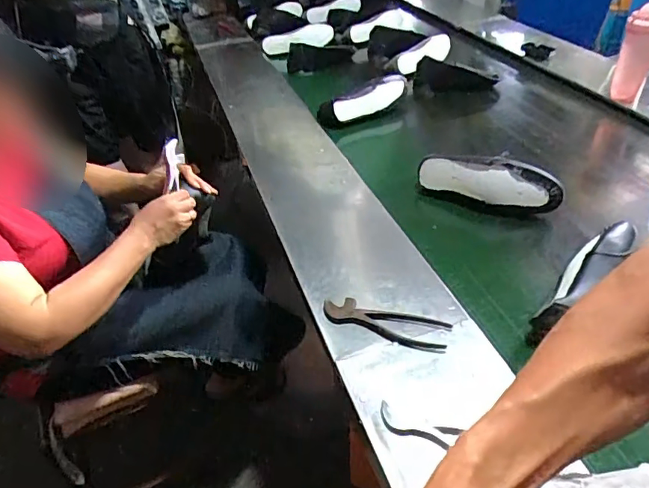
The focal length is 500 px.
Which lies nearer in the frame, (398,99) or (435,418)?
(435,418)

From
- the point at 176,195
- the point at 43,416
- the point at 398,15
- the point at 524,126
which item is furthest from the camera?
the point at 398,15

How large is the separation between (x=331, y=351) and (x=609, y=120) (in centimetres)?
113.5

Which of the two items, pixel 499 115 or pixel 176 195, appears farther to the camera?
pixel 499 115

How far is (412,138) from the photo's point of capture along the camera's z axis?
1.535m

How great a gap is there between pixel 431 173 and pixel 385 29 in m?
0.971

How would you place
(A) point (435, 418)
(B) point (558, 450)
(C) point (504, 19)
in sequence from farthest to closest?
1. (C) point (504, 19)
2. (A) point (435, 418)
3. (B) point (558, 450)

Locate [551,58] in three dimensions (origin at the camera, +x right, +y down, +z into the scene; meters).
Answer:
(0.719, -0.589, 1.600)

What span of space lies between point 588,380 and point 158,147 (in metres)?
2.073

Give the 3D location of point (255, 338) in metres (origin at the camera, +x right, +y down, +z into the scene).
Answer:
(-0.152, 0.208, 1.108)

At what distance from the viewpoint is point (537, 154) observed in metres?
1.407

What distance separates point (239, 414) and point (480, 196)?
82.4 cm

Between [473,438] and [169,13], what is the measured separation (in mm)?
2423

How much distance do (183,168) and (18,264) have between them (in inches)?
13.28

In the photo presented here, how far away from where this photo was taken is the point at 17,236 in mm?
845

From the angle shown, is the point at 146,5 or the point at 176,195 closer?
the point at 176,195

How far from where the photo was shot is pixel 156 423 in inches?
49.18

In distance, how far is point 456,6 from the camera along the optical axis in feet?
8.221

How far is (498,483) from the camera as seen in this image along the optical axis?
314 millimetres

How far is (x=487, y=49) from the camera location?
5.705 ft

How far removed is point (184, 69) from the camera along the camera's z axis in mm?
2344

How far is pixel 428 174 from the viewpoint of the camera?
3.539 feet

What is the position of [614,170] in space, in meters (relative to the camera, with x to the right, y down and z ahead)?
(0.755, -0.192, 1.314)
